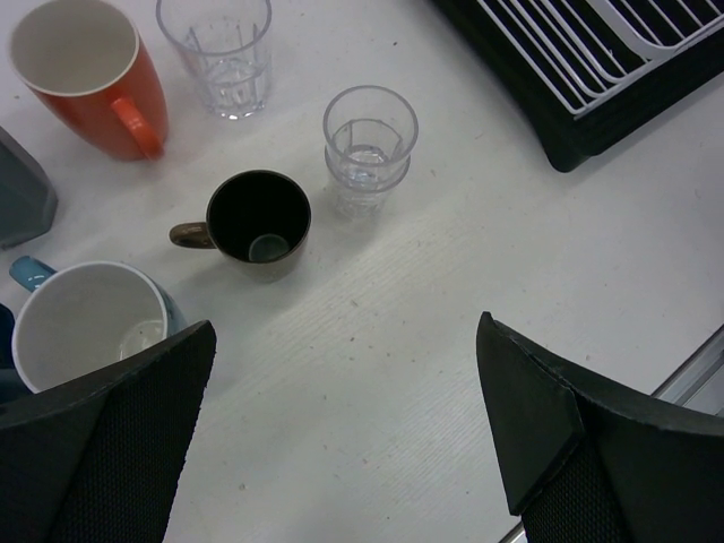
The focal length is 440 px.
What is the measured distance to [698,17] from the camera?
0.437 metres

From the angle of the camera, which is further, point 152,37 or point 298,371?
point 152,37

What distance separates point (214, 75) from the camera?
1.117 feet

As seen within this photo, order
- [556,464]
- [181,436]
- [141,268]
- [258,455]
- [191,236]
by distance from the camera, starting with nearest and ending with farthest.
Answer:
[556,464]
[181,436]
[191,236]
[258,455]
[141,268]

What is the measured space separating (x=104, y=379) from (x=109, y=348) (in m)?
0.271

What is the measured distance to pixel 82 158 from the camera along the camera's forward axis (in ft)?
1.224

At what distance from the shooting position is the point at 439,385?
0.355 meters

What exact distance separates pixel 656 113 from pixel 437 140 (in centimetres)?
20.5

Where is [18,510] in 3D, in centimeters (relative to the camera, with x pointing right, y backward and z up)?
(-5.3, -6.6, -3.6)

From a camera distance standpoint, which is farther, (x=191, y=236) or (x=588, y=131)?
(x=588, y=131)

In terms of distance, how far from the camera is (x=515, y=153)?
1.389 feet

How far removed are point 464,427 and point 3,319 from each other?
0.329 metres

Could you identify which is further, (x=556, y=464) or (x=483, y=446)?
(x=483, y=446)

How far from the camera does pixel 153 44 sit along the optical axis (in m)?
0.412

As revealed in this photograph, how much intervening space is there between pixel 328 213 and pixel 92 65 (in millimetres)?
205

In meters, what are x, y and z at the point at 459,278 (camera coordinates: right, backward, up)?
(0.078, -0.382, -0.003)

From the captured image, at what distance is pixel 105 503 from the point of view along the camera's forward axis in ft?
0.284

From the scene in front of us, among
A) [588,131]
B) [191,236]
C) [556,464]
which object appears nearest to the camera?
[556,464]

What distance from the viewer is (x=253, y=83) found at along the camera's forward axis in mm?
366

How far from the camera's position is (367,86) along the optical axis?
11.79 inches

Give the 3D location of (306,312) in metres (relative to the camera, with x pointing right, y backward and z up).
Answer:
(-0.051, -0.359, -0.031)

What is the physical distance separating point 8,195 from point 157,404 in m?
0.283

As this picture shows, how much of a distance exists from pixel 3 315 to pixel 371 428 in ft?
0.851
